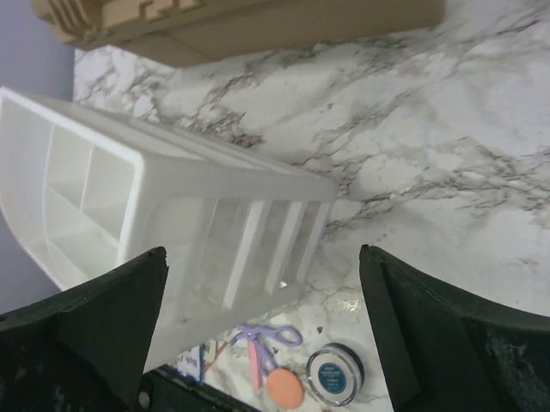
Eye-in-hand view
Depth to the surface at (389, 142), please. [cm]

About 37.2 cm from the camera.

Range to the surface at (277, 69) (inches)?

Estimated at 17.8 in.

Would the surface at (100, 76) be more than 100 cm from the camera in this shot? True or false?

False.

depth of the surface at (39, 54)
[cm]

Looks like 75.4 cm.

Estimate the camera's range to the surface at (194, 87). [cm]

54.2 cm, roughly.

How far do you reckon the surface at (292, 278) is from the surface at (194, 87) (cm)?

approx 34.5 cm

